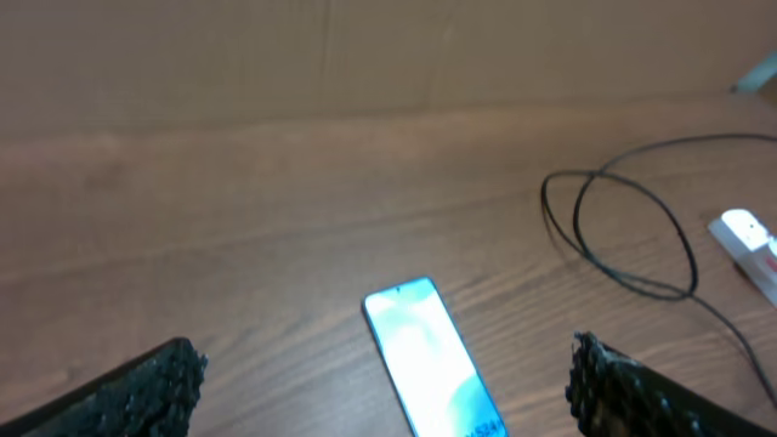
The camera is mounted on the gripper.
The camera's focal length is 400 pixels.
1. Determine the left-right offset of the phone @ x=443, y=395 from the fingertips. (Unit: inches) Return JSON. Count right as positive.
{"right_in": 1.9}
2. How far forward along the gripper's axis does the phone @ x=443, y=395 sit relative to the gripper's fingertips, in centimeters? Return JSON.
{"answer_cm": 16.7}
